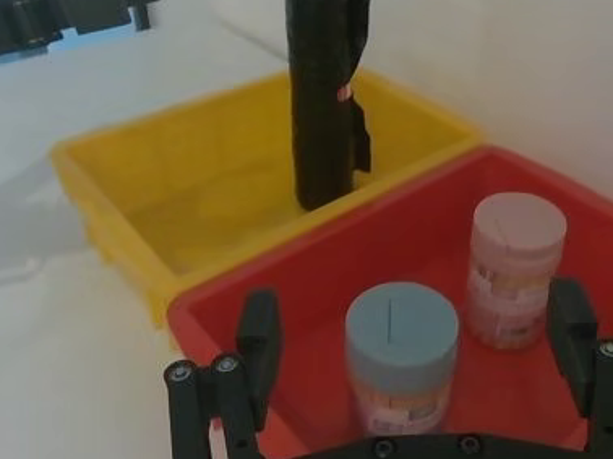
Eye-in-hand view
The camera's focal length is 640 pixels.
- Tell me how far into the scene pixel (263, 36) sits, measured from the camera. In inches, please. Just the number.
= 27
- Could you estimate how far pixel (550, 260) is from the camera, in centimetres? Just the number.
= 32
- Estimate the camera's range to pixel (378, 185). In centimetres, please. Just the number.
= 37
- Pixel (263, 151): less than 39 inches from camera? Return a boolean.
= true
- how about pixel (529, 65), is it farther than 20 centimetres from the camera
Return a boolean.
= true
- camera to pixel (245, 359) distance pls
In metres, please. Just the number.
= 0.16
